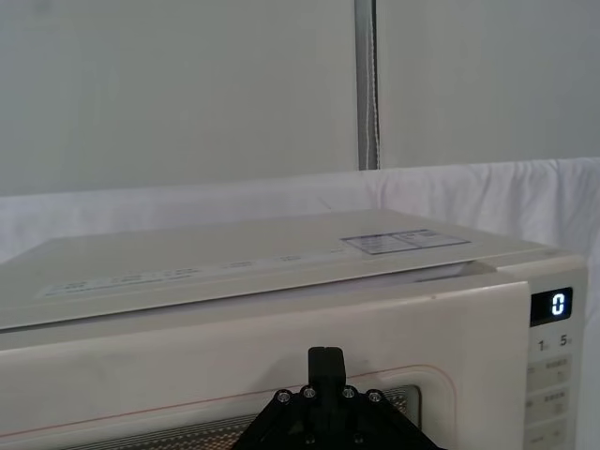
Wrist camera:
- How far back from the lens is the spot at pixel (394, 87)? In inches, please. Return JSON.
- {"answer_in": 31.9}
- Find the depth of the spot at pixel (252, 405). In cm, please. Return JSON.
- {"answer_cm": 19.2}
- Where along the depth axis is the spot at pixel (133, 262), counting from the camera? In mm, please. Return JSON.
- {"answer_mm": 303}
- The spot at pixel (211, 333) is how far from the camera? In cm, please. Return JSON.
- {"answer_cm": 18.2}
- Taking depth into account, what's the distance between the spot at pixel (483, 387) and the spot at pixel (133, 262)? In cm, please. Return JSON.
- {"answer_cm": 27.0}
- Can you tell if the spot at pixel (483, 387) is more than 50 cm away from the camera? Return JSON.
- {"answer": false}
